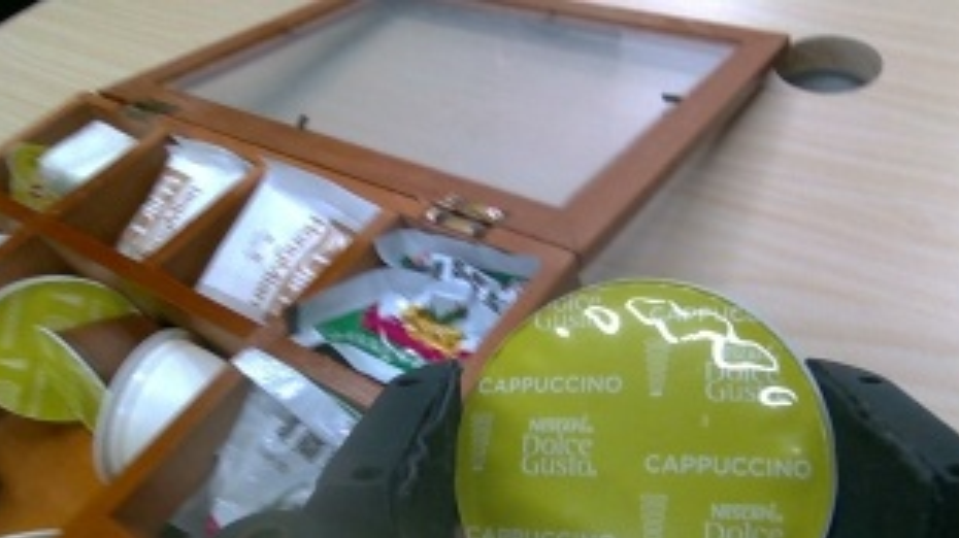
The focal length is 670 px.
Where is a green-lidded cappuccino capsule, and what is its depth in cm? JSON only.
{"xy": [648, 465], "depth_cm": 8.5}
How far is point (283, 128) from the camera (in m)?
0.27
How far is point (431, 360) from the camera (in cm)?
19.0
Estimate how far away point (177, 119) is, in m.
0.28
